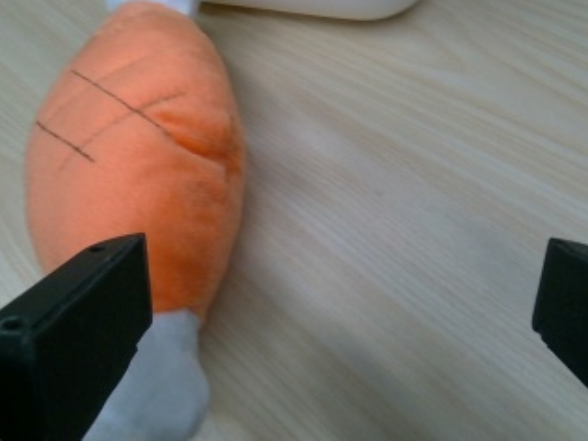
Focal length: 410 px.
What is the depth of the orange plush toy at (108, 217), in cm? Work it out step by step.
Real span ~ 6.4 cm
Endpoints: (28, 217), (239, 217)
Span in the image = 239 - 28 = 211 px
Depth = focal length * real span / span in the image = 410 * 6.4 / 211 = 12.4 cm
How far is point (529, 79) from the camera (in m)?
0.17
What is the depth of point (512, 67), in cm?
17.8
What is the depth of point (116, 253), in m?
0.08
